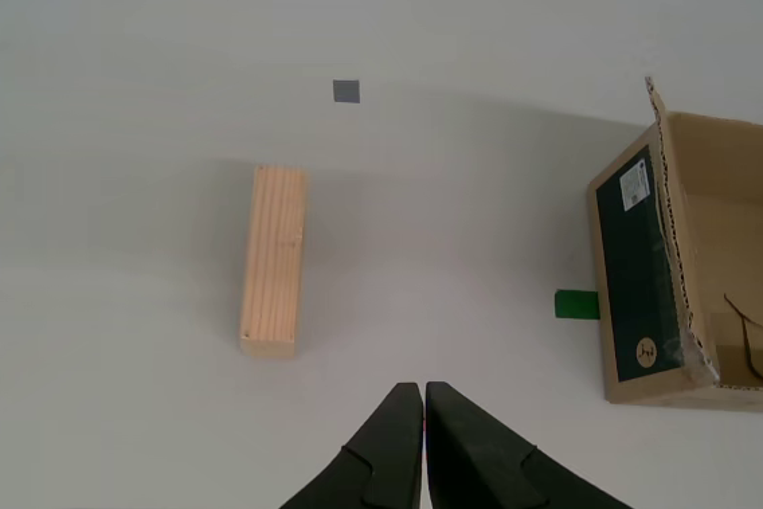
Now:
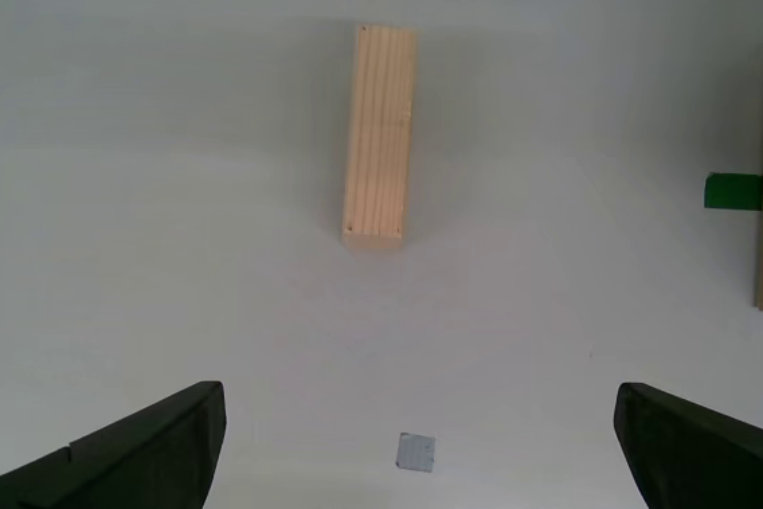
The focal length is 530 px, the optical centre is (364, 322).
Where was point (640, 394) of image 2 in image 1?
on the gripper
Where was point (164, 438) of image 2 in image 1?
on the gripper
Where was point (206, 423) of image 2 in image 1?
on the gripper
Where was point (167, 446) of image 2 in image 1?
on the gripper
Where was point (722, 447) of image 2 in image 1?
on the gripper
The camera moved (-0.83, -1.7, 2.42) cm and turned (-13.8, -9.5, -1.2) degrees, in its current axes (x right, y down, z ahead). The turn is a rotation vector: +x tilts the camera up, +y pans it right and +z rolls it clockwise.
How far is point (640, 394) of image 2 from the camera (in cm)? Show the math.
Match in image 1: it moves with the camera, so can't triangulate
Depth by eye: about 9.7 cm
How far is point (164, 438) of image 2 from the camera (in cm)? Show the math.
Match in image 1: it moves with the camera, so can't triangulate
Depth by eye: about 8.1 cm
